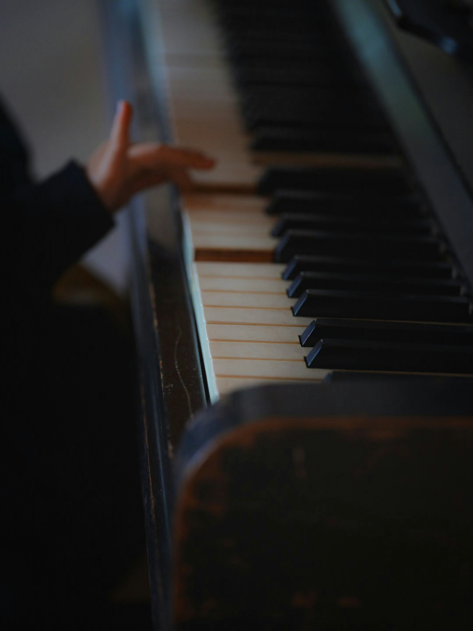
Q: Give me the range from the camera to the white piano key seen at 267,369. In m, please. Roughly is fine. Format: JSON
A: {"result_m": 0.45}
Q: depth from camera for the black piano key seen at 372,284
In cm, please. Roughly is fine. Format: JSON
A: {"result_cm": 50}
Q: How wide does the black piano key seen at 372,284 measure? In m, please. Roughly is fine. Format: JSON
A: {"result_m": 0.01}
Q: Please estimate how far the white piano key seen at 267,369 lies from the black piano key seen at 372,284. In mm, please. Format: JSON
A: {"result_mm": 91}
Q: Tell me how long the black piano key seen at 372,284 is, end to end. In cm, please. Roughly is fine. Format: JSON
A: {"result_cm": 9}
